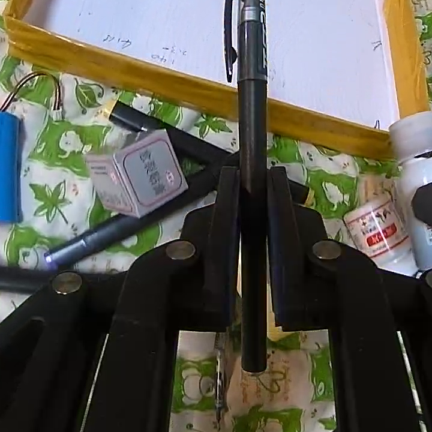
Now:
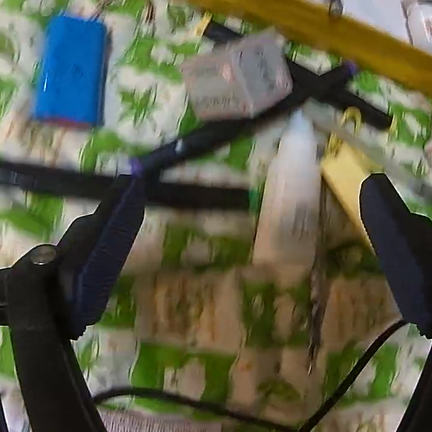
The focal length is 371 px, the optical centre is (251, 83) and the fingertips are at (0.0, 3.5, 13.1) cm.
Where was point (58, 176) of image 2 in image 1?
out of view
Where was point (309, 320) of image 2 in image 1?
[216, 388]
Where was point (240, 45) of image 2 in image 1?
[127, 149]
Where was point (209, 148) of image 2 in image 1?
[115, 240]
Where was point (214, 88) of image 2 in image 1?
[110, 192]
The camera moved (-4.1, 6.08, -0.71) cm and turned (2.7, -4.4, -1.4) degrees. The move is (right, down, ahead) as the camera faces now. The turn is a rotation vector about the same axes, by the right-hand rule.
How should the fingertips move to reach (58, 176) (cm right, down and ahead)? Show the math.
Same point in image 1: out of view, so can't triangulate
Depth ≈ 15.2 cm
Right of the camera ≈ -8.9 cm
Down from the camera ≈ 4.3 cm
From the fingertips = (right, down, depth) - fingertips = (-8.9, 4.3, 15.2) - (0.0, 3.5, 13.1) = (-8.9, 0.8, 2.1) cm
Between the fingers? no
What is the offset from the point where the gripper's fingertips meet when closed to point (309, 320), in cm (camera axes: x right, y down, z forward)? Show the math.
Same point in image 1: (216, 388)
Lens distortion: too large to triangulate
Depth ≈ 15.5 cm
Right of the camera ≈ 2.9 cm
Down from the camera ≈ 11.7 cm
From the fingertips = (right, down, depth) - fingertips = (2.9, 11.7, 15.5) - (0.0, 3.5, 13.1) = (2.9, 8.2, 2.4) cm
Between the fingers? no
